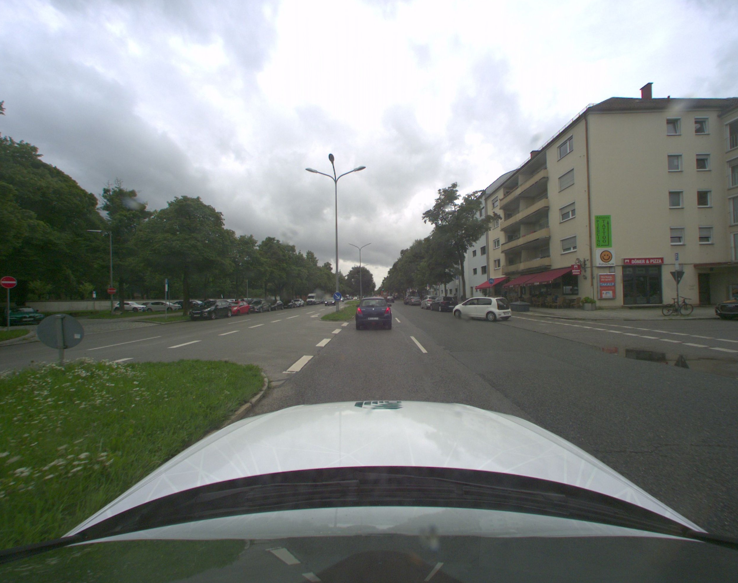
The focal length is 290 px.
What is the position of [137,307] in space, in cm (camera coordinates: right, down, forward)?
(-3683, 257, 4613)

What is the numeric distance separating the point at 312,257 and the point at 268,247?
2902 cm

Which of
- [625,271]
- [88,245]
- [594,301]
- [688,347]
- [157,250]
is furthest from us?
[88,245]

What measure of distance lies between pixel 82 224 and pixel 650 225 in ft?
182

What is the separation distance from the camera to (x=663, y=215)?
21.0 meters

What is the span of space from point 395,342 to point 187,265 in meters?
23.8

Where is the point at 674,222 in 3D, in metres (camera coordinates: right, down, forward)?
(22.83, -5.06, 20.92)

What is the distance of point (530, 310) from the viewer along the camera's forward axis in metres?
22.6

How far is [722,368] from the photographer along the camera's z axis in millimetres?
5726

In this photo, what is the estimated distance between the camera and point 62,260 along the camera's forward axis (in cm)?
3150

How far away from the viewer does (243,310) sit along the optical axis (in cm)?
3027

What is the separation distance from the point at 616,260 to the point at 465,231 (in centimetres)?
1117

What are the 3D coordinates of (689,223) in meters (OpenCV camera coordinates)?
(23.95, -5.00, 20.93)

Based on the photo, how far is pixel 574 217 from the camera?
2312 centimetres

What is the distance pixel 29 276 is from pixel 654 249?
55481 mm

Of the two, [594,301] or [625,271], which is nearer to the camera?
[594,301]

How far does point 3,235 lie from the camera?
11.8 m

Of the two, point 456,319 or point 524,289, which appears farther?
point 524,289

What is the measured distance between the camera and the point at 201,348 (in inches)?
350

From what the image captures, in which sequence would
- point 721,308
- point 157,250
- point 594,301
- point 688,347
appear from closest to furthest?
1. point 688,347
2. point 721,308
3. point 594,301
4. point 157,250

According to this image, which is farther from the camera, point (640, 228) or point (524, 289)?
point (524, 289)

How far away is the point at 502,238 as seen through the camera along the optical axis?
36.1m

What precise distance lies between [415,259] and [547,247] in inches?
989
